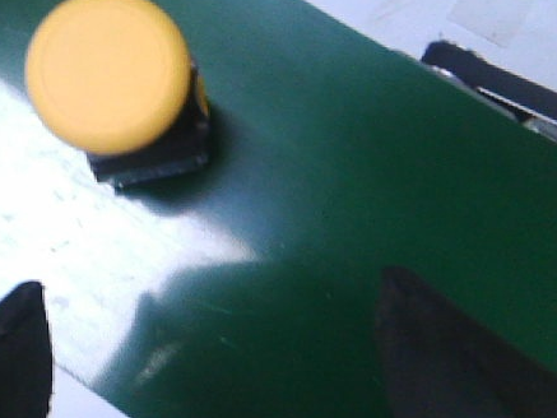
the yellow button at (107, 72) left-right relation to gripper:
Left.
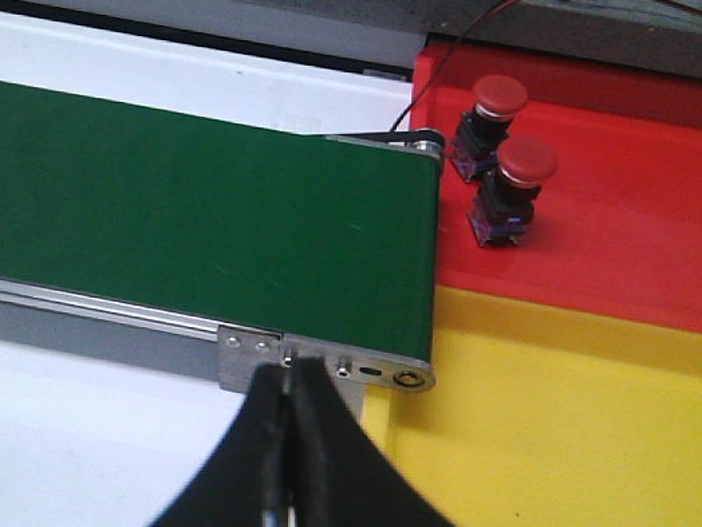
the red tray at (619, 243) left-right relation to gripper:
Right.
